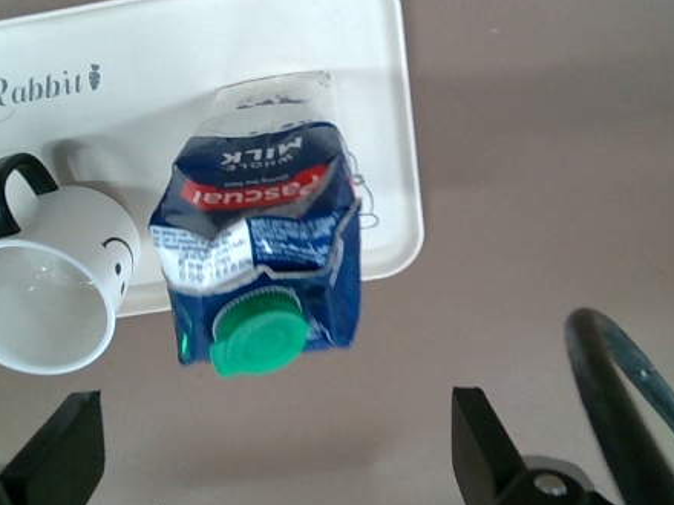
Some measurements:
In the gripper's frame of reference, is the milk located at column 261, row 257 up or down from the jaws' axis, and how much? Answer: Up 3.0 centimeters.
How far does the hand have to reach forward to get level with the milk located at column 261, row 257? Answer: Approximately 4.2 centimeters.
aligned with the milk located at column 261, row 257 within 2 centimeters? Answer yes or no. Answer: No.
